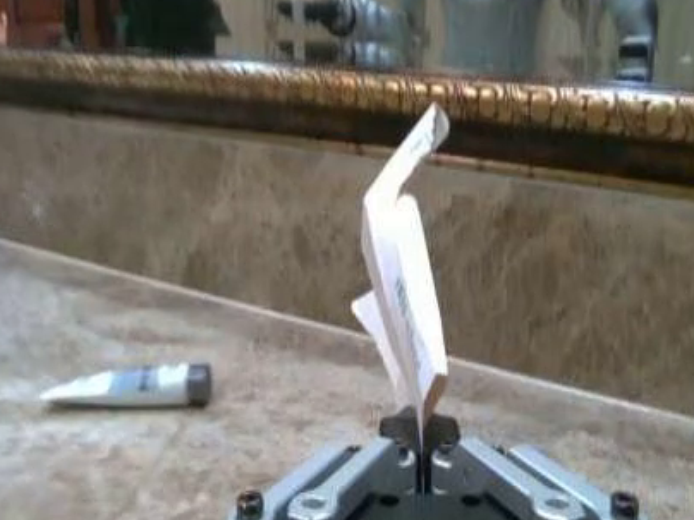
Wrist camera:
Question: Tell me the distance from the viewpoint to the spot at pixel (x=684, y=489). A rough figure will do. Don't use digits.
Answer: thirteen inches

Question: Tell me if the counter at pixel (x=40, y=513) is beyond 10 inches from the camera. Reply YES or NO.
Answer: YES

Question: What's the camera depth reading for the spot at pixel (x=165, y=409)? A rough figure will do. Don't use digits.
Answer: sixteen inches

